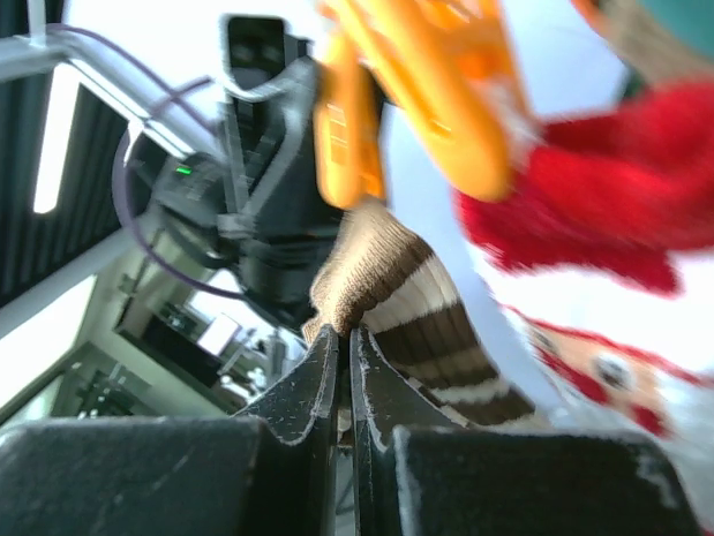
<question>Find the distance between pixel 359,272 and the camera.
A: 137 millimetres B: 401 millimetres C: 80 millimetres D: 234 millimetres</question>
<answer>A: 137 millimetres</answer>
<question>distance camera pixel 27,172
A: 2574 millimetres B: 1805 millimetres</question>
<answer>A: 2574 millimetres</answer>
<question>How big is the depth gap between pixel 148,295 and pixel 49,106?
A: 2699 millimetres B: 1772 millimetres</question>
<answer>B: 1772 millimetres</answer>
